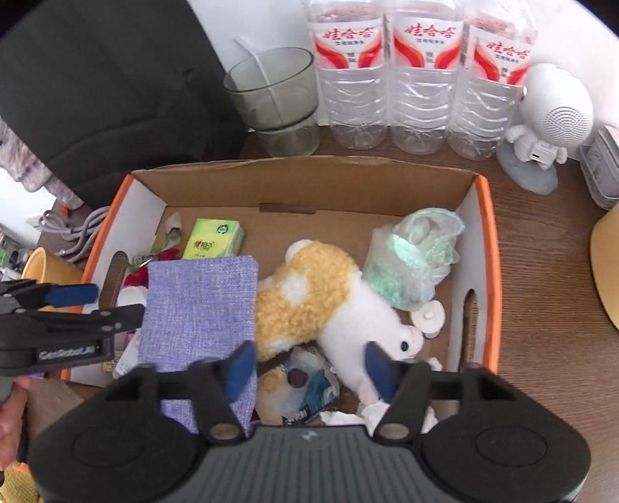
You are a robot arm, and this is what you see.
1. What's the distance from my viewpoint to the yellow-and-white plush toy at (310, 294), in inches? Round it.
The camera is 7 in from the yellow-and-white plush toy at (310, 294).
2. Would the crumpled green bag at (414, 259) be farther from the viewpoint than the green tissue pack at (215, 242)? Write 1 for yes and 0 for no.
0
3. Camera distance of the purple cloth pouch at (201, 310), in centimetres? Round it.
19 cm.
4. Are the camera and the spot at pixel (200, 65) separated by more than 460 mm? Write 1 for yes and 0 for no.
0
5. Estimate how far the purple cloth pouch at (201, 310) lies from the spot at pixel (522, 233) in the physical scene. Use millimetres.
Roughly 287 mm.
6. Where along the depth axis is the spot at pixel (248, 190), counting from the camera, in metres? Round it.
About 0.25 m from the camera.
